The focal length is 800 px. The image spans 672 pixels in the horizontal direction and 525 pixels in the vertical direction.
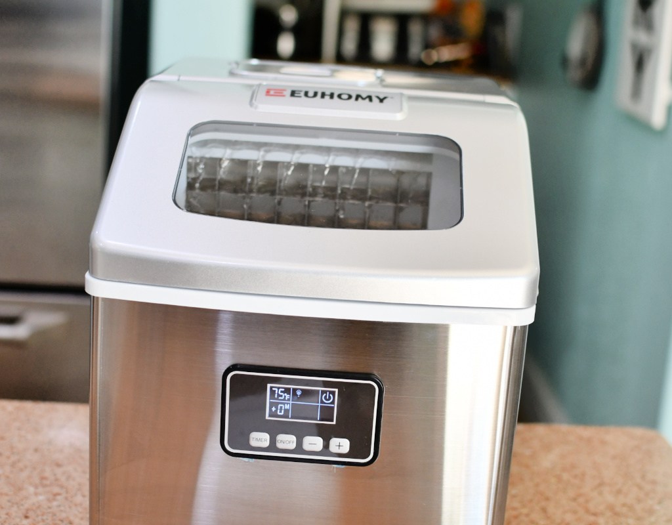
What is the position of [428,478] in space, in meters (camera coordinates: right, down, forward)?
(0.07, 0.15, 0.57)

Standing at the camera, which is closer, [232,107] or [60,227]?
[232,107]

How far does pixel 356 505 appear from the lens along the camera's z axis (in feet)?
1.90

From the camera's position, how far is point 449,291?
53 cm

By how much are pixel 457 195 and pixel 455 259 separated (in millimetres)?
105

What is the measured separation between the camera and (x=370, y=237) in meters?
0.55

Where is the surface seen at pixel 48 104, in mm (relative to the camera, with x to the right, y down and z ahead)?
(-499, -275, 1386)

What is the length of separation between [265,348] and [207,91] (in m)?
0.23

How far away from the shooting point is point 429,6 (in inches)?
128

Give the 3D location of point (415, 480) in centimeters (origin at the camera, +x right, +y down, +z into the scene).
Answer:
(6, 16, 57)

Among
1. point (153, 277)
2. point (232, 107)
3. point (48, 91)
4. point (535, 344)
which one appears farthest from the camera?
point (535, 344)

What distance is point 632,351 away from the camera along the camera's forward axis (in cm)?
169

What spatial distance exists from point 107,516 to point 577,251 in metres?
1.82

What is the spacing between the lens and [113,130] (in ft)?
4.65

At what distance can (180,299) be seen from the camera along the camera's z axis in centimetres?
54

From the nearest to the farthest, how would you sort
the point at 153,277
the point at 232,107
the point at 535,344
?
the point at 153,277
the point at 232,107
the point at 535,344

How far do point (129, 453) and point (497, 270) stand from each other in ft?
0.95

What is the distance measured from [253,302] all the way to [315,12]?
286cm

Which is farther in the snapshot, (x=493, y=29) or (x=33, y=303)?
(x=493, y=29)

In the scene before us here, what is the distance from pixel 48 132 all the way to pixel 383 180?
0.91 meters

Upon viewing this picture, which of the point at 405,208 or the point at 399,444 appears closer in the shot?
the point at 399,444

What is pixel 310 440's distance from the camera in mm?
567

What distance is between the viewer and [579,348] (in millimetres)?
2143
